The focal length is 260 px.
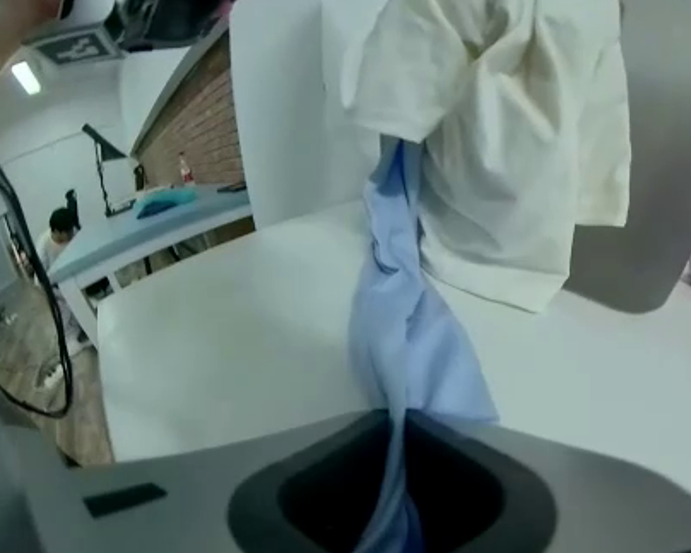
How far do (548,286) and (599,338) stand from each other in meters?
0.05

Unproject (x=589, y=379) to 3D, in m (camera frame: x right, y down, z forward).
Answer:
(0.144, 0.063, 0.106)

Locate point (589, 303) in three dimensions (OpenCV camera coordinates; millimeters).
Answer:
(194, 21, 151)

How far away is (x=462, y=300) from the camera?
18.0 centimetres

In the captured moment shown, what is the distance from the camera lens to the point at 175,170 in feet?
5.39

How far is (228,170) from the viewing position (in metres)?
1.27

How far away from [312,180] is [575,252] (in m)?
0.49

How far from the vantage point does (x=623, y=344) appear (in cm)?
10.9

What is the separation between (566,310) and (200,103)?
175.8cm

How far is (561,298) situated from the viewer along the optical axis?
0.537 ft

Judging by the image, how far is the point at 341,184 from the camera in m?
0.50

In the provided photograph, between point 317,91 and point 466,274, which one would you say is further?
point 317,91

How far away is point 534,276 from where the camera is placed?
0.15 m

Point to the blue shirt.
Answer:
(407,324)

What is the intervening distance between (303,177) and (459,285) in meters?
0.46

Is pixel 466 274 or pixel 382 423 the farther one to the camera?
pixel 466 274

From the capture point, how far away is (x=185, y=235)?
0.73 metres

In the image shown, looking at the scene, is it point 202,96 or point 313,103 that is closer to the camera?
point 313,103
